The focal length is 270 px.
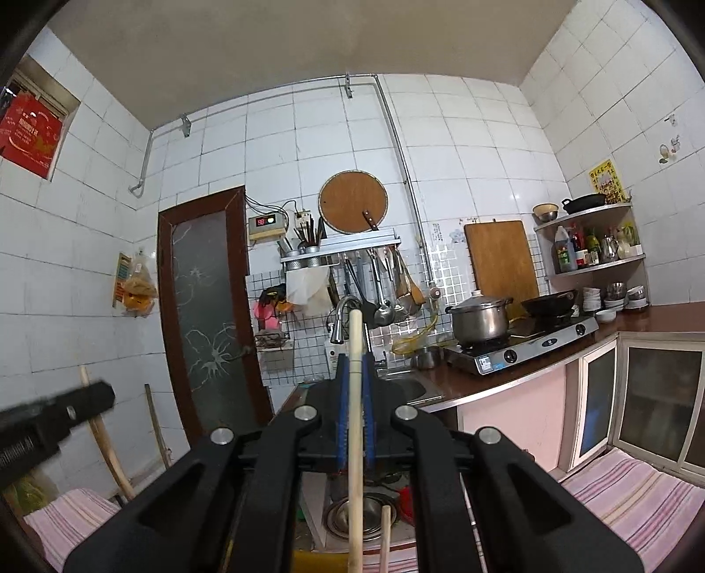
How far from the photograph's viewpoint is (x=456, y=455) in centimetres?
6.2

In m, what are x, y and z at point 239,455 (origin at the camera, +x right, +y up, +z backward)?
(-0.032, -0.046, -0.061)

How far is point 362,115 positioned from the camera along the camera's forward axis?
1485 millimetres

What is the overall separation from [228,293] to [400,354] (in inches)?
38.10

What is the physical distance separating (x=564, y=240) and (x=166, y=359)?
2500 millimetres

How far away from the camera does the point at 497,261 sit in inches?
54.37

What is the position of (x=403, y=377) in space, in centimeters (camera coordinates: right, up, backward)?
(21.9, -38.7, -114.2)

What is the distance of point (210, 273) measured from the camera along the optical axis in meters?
1.39

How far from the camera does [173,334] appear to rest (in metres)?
1.35

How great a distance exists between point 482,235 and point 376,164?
72.7 centimetres

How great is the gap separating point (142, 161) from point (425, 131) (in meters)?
2.02

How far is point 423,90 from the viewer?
5.005ft

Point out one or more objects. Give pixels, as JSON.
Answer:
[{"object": "yellow holder", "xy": [317, 561]}]

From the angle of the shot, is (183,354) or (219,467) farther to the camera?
(183,354)

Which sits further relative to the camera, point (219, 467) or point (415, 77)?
point (415, 77)

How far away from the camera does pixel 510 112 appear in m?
1.54

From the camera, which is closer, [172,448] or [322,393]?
[322,393]

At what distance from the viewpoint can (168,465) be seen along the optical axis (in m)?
1.19
